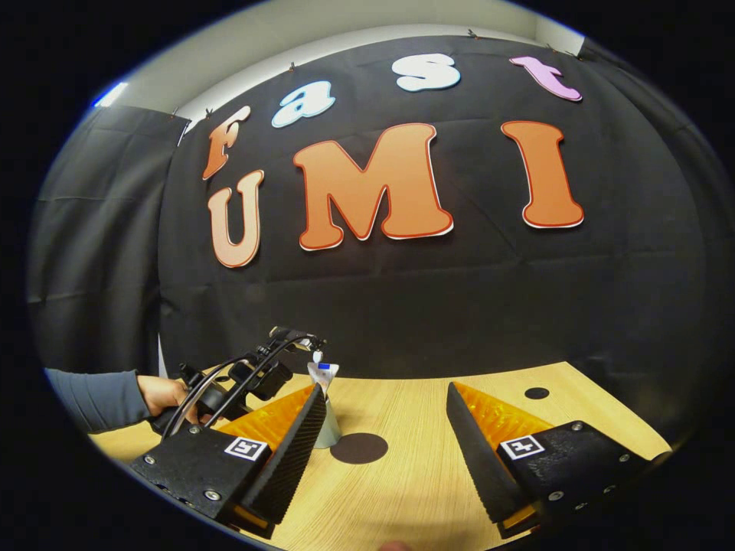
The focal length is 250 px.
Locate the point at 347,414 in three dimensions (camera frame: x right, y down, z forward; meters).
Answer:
(-0.046, 0.316, 0.418)

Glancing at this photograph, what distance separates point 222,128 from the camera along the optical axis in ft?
2.342

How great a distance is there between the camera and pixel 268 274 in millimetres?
645

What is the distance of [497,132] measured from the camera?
1.281ft

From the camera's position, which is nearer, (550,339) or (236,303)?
(550,339)

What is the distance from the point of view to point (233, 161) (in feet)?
2.221

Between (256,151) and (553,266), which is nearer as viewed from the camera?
(553,266)

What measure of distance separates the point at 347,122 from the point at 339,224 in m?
0.318

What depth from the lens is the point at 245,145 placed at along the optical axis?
25.79 inches

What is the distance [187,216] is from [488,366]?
1185mm

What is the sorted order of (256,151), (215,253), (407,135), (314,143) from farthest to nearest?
(215,253) → (256,151) → (314,143) → (407,135)

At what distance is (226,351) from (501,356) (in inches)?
35.19

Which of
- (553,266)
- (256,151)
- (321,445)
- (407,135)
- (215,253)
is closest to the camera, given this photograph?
(321,445)

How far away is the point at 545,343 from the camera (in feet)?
1.419

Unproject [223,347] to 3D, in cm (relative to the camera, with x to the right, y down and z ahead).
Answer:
(-54.5, 29.9, 76.4)

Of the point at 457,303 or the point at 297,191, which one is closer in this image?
the point at 457,303

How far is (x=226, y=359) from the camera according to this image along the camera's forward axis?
76.6 centimetres

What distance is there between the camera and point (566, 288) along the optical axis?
397mm

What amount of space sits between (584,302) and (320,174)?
0.713 meters

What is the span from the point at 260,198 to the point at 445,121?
538mm

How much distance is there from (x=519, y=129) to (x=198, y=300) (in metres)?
1.154

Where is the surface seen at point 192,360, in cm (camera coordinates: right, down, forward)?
(-74.9, 39.7, 77.7)

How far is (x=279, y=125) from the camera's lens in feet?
1.981
